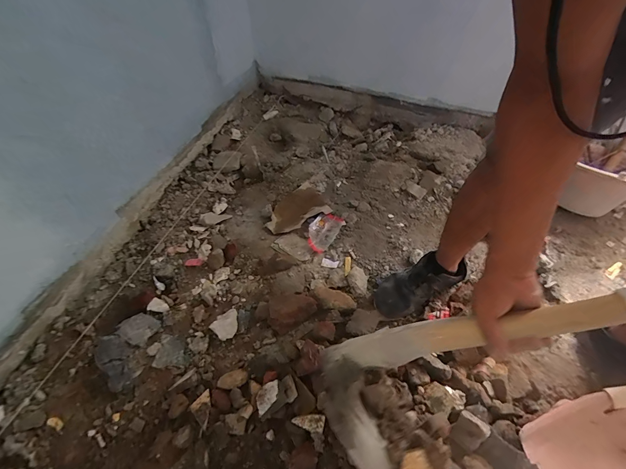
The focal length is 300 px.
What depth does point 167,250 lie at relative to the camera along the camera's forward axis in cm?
87.9

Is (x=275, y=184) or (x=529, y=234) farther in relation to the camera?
(x=275, y=184)

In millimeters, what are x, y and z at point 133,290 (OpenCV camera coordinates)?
(-479, 151, 811)

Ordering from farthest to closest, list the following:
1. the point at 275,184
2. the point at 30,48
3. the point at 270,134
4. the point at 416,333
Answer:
1. the point at 270,134
2. the point at 275,184
3. the point at 30,48
4. the point at 416,333

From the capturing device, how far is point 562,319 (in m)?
0.371

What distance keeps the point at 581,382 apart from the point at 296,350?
0.636 metres

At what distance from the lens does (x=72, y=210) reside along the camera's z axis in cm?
71.8

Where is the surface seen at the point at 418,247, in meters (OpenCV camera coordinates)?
(0.313, 0.040, 0.899)

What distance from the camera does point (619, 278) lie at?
2.740 ft

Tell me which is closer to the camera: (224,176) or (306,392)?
(306,392)

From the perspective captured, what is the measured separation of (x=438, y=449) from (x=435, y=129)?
1.056 metres

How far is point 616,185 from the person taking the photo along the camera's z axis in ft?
2.879

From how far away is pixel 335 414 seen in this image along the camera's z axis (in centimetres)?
45.1

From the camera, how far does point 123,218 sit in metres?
0.853

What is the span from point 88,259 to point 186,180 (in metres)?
0.385

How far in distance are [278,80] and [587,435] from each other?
141.9 cm

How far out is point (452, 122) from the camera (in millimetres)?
1160

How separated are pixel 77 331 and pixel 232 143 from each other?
0.763 metres

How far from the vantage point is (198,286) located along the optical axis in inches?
32.24

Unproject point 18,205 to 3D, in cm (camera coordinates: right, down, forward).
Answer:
(-59.0, -5.8, 60.8)

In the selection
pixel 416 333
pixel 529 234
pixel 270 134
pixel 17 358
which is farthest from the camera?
pixel 270 134

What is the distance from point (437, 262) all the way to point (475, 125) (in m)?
0.702
